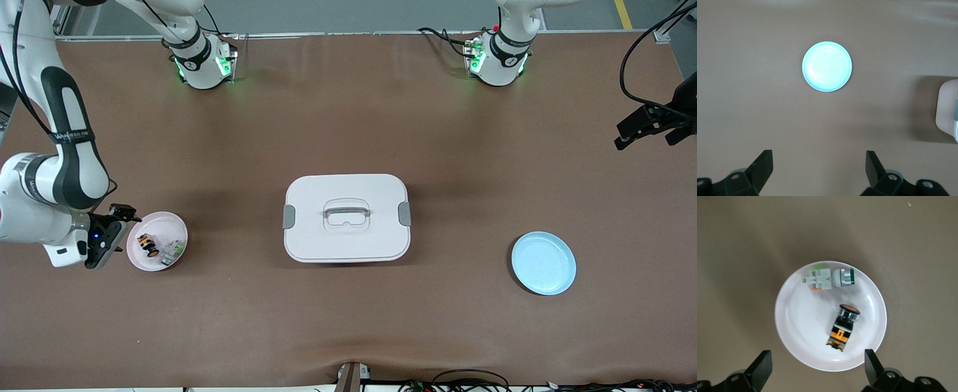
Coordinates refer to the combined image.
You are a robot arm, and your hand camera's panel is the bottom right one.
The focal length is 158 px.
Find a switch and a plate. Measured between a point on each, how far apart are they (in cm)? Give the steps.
Switch: pixel (843, 327), depth ~ 23.6 cm
Plate: pixel (791, 318), depth ~ 28.4 cm
Offset in the image plane ~ 9.0 cm
Depth offset = 28.4 - 23.6 = 4.8 cm
Straight-line distance = sqrt(offset in the image plane**2 + depth offset**2) = sqrt(9.0**2 + 4.8**2) = 10.2 cm
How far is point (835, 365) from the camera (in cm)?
27.4
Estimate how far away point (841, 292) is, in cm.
26.5
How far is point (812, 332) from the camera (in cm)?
28.3
